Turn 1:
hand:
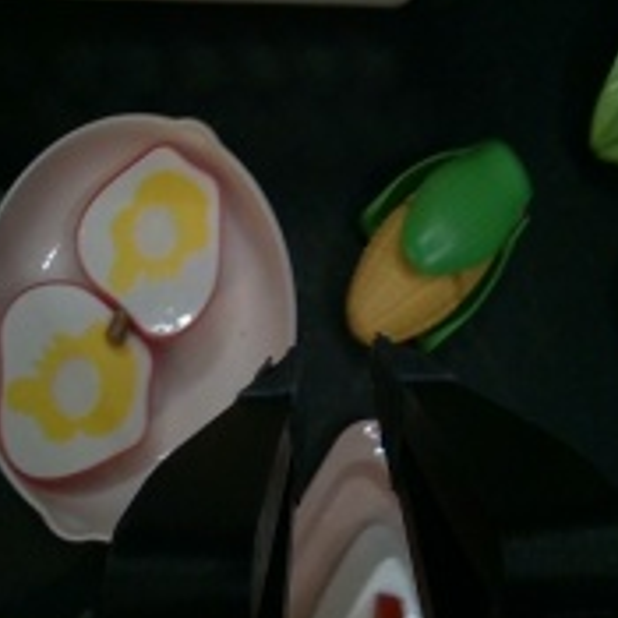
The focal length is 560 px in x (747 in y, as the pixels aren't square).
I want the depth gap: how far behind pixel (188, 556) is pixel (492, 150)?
15.7 cm
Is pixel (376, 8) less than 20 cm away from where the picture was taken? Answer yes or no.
No
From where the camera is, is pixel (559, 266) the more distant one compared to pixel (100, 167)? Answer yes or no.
Yes
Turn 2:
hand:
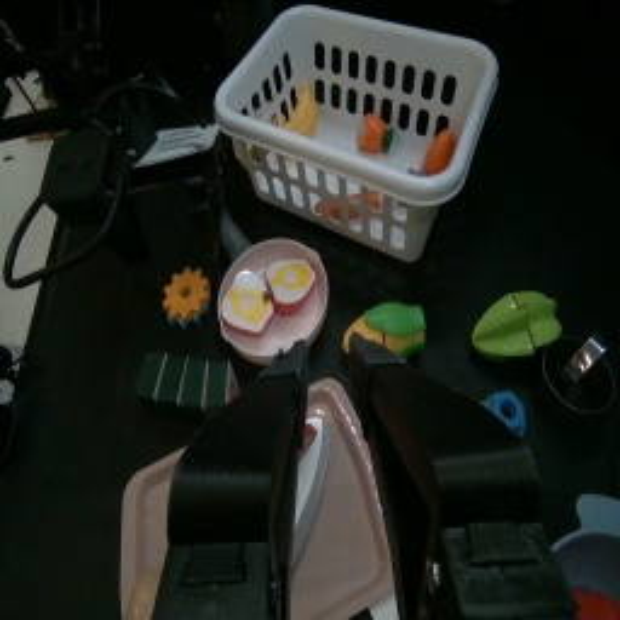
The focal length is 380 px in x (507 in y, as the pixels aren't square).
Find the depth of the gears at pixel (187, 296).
44.1 cm
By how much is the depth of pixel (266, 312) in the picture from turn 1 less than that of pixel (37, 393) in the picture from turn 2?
17.8 cm
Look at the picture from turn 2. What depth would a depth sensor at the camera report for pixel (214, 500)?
7.0 cm
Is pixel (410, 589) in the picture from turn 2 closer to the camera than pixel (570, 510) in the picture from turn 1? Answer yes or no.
No
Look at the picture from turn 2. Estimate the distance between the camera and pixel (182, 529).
7.0 cm
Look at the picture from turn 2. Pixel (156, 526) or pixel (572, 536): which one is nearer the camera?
Pixel (572, 536)
